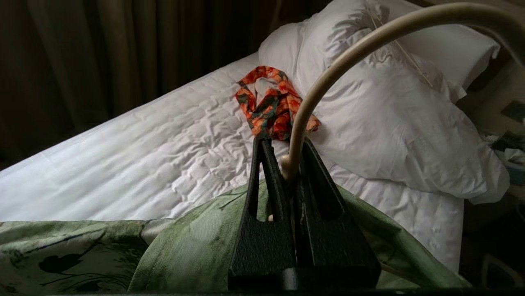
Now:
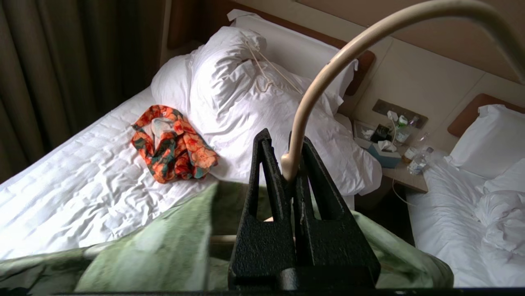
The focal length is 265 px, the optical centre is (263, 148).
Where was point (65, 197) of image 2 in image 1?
[175, 131]
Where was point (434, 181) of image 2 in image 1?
out of view
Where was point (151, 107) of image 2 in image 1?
[257, 68]
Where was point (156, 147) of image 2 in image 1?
[257, 104]
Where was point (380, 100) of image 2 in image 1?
[515, 101]
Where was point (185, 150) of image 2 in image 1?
[287, 110]
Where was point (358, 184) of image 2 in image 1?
[478, 186]
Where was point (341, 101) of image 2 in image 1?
[463, 94]
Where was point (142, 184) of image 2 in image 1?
[239, 135]
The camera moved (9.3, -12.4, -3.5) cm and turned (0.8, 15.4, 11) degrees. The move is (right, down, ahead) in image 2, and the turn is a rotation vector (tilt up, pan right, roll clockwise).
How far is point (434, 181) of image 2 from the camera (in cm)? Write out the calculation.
Match in image 1: out of view, so can't triangulate
Estimated depth: about 152.1 cm
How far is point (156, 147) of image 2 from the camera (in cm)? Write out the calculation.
Match in image 1: (257, 104)
Lens distortion: small
Corrected for the turn = (257, 104) rotated by (-0.8, -15.4, -11) degrees = (176, 115)
Parallax in y = 115 - 147 = -32 px
Pixels from centre = 115 - 148 = -33 px
Depth = (focal length * move down - pixels from centre * move ahead) / parallax = (265 * (-12.4) - (-33) * (-3.5)) / (-32) = (-3286 - 115.5) / (-32) = -3401.5 / (-32) = 106.3 cm
